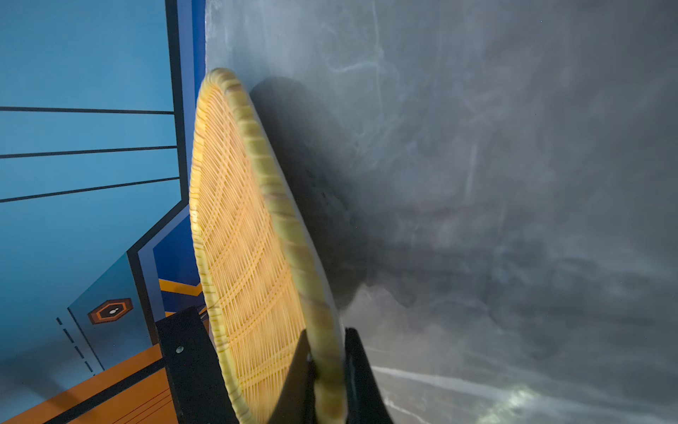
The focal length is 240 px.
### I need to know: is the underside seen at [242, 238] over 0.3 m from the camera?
No.

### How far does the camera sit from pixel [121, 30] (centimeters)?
18.7 cm.

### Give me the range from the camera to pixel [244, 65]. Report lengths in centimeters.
15.5 cm.

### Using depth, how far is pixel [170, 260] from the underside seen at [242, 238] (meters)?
0.253 m.

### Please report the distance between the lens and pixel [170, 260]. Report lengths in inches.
13.5 in.

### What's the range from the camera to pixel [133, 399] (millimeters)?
477 mm.

